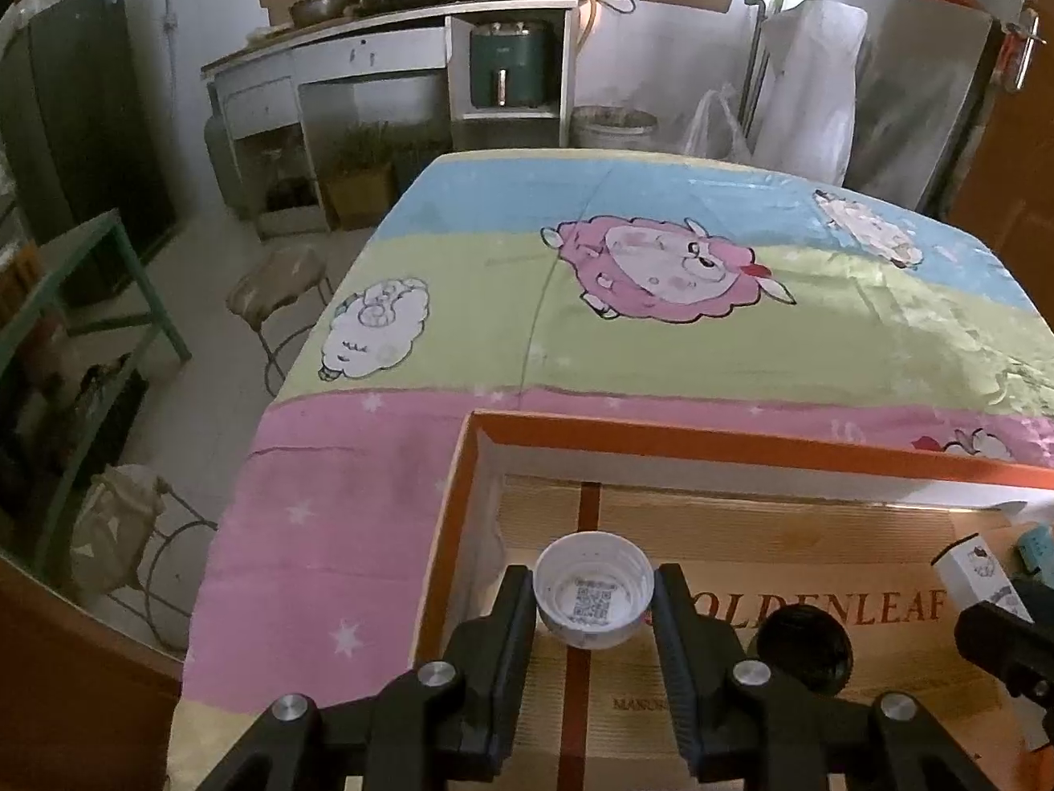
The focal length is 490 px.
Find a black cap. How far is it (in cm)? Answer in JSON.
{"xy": [803, 650], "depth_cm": 12.1}
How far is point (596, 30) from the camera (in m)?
1.218
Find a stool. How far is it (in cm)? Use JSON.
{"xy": [281, 293], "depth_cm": 82.0}
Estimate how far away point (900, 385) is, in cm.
20.7
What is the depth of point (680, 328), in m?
0.218
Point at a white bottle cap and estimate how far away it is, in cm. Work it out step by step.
Position in the image: (594, 602)
Opposite edges: (590, 530), (599, 649)
Apparent size = √((599 - 590)² + (649 - 530)²) = 119 px
Real size ≈ 3.1 cm
Distance from the camera = focal length · real size / apparent size = 490 · 3.1 / 119 = 12.8 cm
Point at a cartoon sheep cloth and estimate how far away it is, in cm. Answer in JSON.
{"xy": [682, 341], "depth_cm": 21.2}
